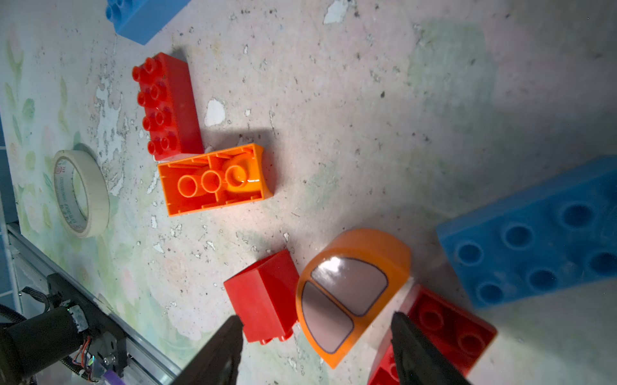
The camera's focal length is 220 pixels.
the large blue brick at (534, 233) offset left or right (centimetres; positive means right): +8
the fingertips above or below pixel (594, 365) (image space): above
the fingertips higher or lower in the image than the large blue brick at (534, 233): lower
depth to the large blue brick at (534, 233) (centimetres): 7
